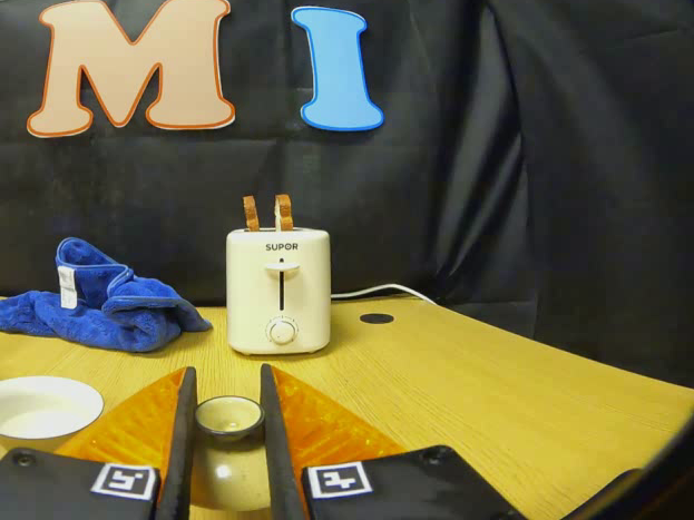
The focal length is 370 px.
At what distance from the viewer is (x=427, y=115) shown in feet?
2.247

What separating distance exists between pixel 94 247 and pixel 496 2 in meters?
1.108

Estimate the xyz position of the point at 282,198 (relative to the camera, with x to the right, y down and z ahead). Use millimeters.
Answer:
(-92, -101, 508)

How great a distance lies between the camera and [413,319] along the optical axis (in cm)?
61.6

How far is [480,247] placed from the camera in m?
0.748

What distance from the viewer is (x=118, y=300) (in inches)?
14.23

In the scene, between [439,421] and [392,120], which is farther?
[392,120]

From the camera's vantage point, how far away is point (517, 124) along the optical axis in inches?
27.31

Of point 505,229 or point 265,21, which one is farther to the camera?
point 505,229

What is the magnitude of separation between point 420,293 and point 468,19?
73.2cm

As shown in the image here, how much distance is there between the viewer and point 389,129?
0.672 metres

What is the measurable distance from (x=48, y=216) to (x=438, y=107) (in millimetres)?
820

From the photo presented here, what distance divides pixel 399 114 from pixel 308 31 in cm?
26.5

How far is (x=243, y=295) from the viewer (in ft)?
1.376

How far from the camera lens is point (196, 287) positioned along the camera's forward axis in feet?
2.083

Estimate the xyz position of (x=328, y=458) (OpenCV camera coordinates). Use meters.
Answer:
(0.000, 0.060, 0.084)

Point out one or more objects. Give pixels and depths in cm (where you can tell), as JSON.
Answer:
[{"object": "toaster", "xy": [279, 288], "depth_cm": 41.7}, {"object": "blue towel", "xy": [98, 311]}, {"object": "cup", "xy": [35, 409], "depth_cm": 14.0}, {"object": "teacup lid", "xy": [228, 418], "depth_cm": 11.2}, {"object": "wooden table", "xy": [477, 398], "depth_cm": 32.5}]

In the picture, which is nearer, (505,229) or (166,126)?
(166,126)
